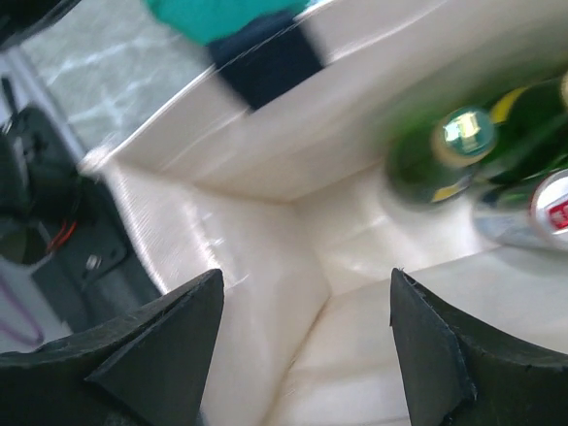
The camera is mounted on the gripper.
Which of these is nearer to the robot's fingertips: the bag at (309, 220) or the bottle at (462, 140)? The bottle
Determine how far the end effector tips are from the green cloth at (206, 21). Measure in m. Roughly 0.297 m
Relative to the gripper, how far over to the left or right is the can at (566, 209)? Measure in m. Right by 0.158 m
Forward distance along the gripper's axis, fingertips to the can at (566, 209)? Measure in m. Roughly 0.080 m
